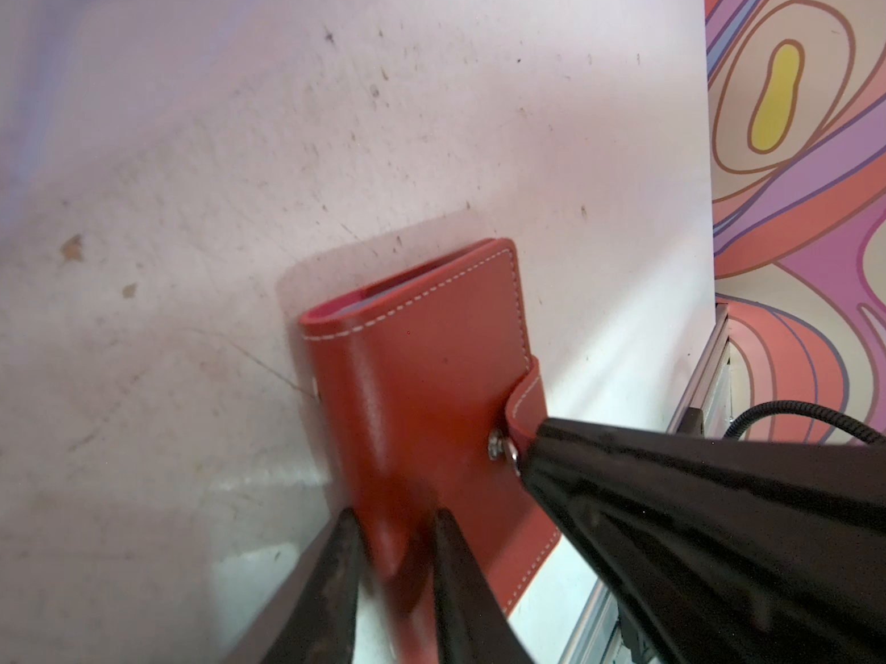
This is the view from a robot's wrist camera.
how far is the metal stud near <495, 449> away from the gripper tips
In centimeters, please. Answer: 3.6
